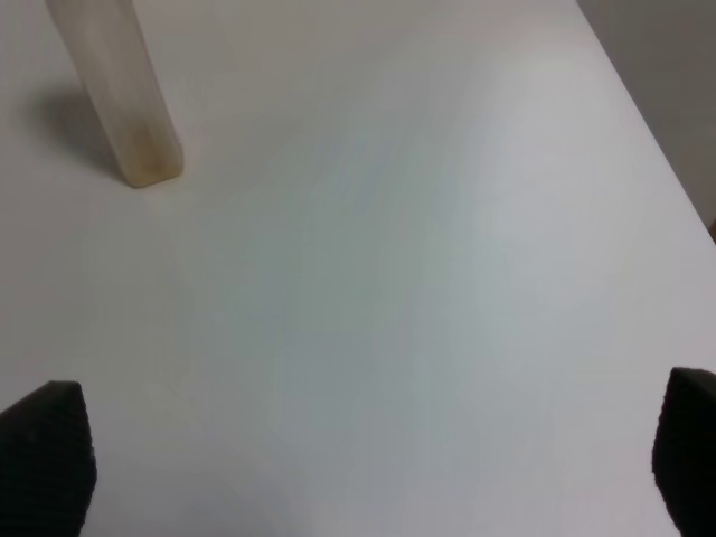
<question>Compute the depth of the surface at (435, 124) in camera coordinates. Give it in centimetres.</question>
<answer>It's 49.8 cm away.</answer>
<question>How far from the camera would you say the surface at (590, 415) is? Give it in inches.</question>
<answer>Around 14.0 in.</answer>
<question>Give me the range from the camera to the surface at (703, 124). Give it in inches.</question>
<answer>The surface at (703, 124) sits about 39.6 in away.</answer>
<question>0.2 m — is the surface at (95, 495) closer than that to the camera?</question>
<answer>Nope</answer>
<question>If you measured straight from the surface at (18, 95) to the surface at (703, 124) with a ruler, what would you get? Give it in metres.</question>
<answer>Just about 0.915 m.</answer>
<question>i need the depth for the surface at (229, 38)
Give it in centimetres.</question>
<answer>It's roughly 56.3 cm from the lens.</answer>
